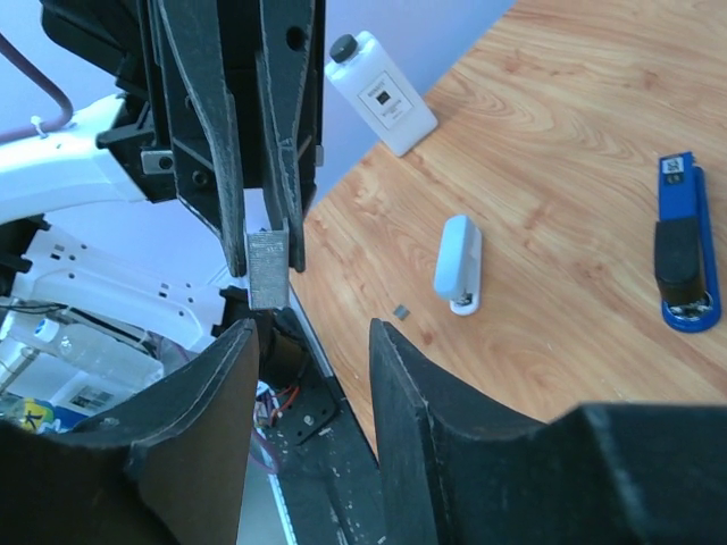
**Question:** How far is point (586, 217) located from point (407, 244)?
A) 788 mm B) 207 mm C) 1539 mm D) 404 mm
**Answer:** B

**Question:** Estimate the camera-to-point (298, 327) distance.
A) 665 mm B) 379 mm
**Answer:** A

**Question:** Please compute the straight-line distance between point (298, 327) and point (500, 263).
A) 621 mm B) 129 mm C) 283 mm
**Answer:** C

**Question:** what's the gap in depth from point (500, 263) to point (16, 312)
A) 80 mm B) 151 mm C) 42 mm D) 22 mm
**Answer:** B

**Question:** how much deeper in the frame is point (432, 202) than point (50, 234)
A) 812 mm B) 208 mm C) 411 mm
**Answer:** B

